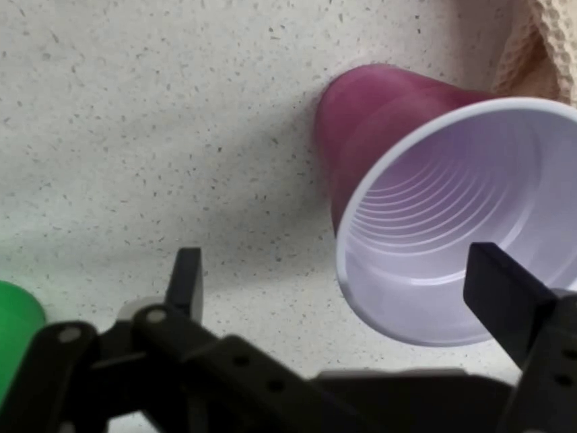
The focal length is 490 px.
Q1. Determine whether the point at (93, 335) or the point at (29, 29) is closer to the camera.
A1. The point at (93, 335).

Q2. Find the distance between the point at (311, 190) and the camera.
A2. Approx. 0.28 metres.

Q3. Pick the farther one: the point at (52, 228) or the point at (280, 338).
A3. The point at (280, 338).

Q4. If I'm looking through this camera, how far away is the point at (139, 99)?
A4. Approx. 0.24 metres.

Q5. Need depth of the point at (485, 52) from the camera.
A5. Approx. 0.26 metres.

